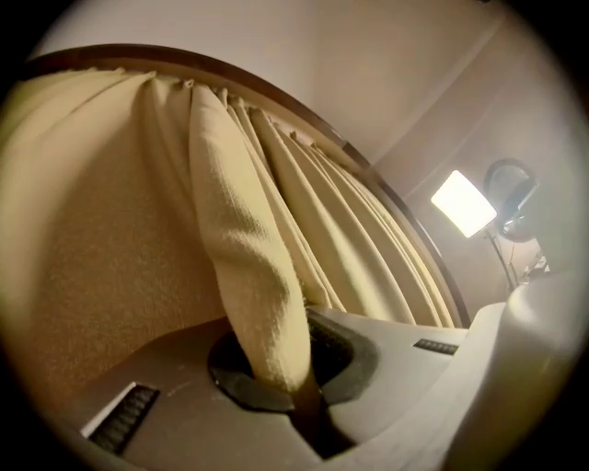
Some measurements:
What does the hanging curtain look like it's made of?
It seems to be made of a soft woven fabric.

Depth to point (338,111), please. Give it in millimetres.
1045 millimeters

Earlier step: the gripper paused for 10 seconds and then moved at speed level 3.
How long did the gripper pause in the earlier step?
10 seconds

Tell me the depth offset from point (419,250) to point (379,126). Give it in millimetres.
436 millimeters

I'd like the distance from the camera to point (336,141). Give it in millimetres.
761 millimeters

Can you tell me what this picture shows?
A fisheye view of a beige curtain hanging from a dark rail, with a fold of it reaching into a dark opening in a grey device in the foreground and a lit lamp off to the right.

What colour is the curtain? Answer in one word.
Beige

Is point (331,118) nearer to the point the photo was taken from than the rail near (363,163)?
no

